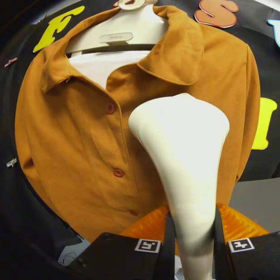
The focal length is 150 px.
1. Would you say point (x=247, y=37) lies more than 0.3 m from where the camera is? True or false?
True.
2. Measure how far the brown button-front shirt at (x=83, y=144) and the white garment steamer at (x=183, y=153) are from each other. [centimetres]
Approx. 15.5 cm.
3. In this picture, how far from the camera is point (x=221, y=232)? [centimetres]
Approx. 7.1 cm.
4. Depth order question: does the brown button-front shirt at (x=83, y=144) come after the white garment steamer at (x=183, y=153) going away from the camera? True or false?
True.
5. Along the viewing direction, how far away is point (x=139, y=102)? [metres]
Approx. 0.176 m.
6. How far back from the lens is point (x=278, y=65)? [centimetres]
Approx. 42.5 cm.
